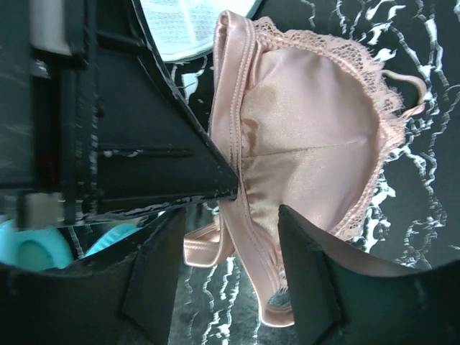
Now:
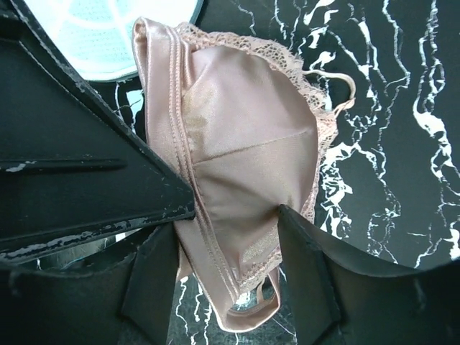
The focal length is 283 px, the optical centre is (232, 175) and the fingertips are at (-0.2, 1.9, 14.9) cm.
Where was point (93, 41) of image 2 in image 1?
[157, 23]
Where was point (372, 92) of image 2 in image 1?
[431, 94]
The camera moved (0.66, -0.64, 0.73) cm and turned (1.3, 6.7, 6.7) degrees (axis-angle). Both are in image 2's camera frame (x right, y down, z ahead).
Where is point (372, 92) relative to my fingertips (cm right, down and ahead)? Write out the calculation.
Same point in image 1: (431, 94)
Lens distortion: small
Without the rotation = (431, 94) rotated by (-1.3, -6.7, -6.7) degrees = (375, 87)
Shift in y = 87 − 92 = -5 px, too small to triangulate
Depth ≈ 23.1 cm
Right of the camera ≈ 11.6 cm
Down from the camera ≈ -6.9 cm
Offset = (right, down, depth) − fingertips = (11.6, -6.9, 23.1) − (-0.2, 1.9, 14.9) = (11.8, -8.8, 8.2) cm
Between the fingers? no
